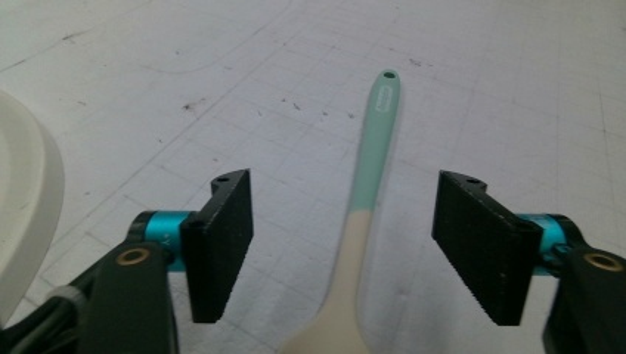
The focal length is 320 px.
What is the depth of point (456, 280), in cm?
12.0
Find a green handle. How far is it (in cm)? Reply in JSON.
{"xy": [383, 99], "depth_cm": 18.3}
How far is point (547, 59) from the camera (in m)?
0.226
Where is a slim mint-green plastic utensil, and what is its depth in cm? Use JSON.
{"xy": [331, 335], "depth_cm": 10.5}
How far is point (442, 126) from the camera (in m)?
0.175
